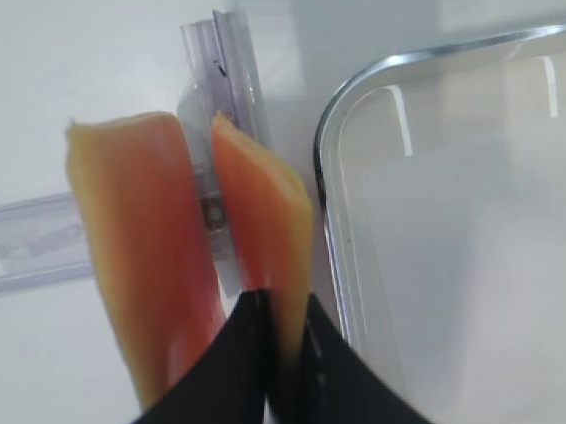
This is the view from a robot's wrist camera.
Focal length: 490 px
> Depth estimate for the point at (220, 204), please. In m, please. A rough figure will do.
0.18
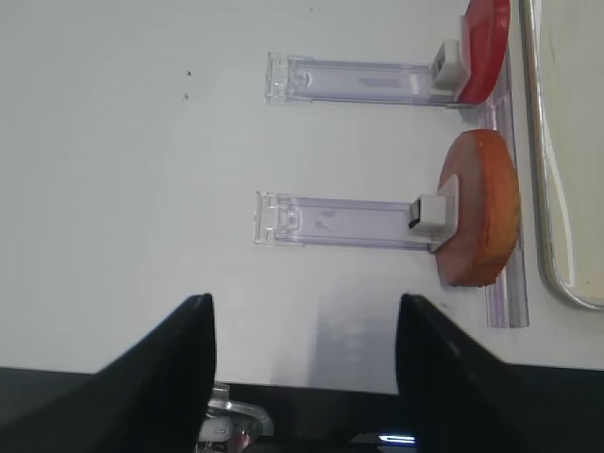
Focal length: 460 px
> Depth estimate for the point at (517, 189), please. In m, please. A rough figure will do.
0.24
